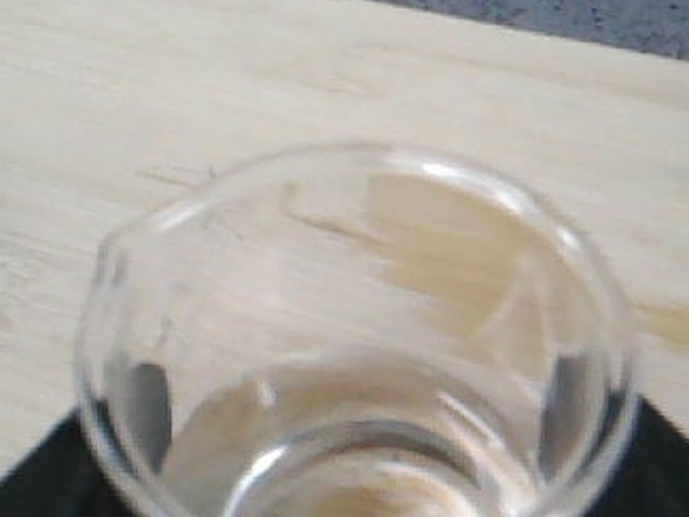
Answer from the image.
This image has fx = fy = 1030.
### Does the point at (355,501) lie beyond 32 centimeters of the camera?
No

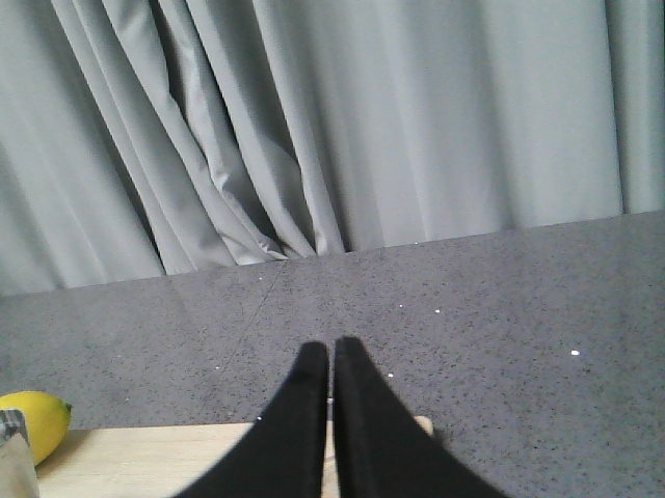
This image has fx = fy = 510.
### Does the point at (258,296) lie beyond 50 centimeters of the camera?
Yes

